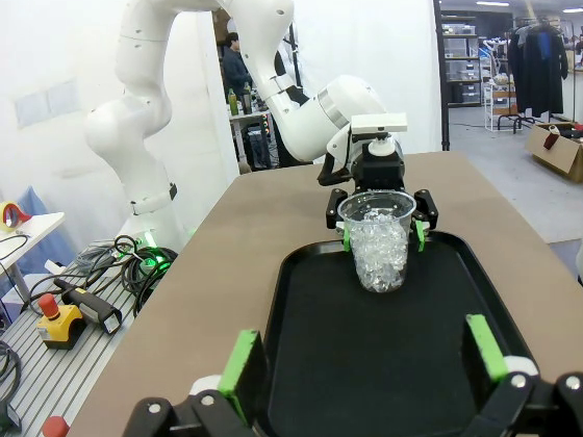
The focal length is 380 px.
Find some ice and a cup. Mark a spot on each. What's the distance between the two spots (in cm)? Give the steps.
Ice: at (378, 241), depth ~ 40.5 cm
Cup: at (376, 215), depth ~ 42.9 cm
Offset across the image ~ 2.8 cm
Depth offset = 42.9 - 40.5 = 2.4 cm
Straight-line distance = sqrt(offset across the image**2 + depth offset**2) = sqrt(2.8**2 + 2.4**2) = 3.7 cm
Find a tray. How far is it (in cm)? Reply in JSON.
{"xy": [366, 367], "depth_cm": 33.6}
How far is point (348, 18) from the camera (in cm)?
220.1
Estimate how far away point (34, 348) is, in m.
0.570
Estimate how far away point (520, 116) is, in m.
4.185
